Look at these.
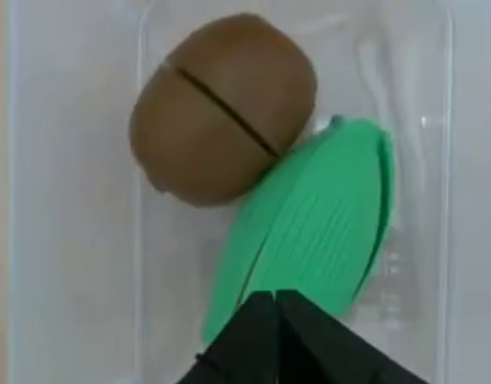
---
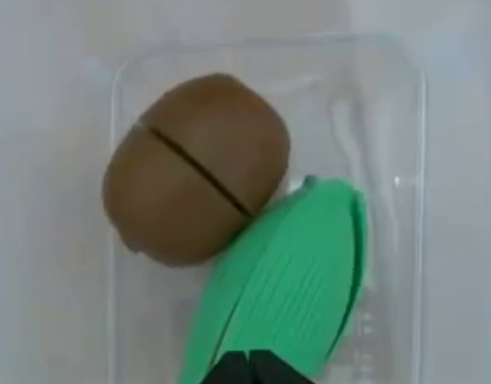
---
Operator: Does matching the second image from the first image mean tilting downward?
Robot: No.
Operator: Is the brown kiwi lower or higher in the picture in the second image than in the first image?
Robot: Lower.
